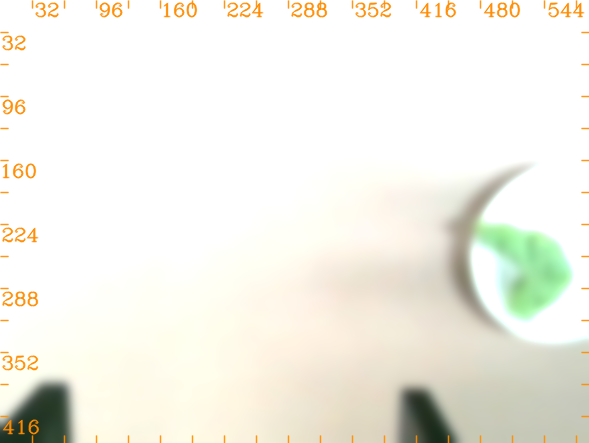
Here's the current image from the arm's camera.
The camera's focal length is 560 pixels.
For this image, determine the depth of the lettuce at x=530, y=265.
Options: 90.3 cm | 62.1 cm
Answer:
62.1 cm
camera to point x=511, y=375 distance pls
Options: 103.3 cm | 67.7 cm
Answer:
67.7 cm
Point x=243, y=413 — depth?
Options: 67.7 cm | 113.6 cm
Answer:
67.7 cm
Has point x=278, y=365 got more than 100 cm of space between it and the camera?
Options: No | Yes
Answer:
No
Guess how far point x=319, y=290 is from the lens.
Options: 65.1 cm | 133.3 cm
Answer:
65.1 cm
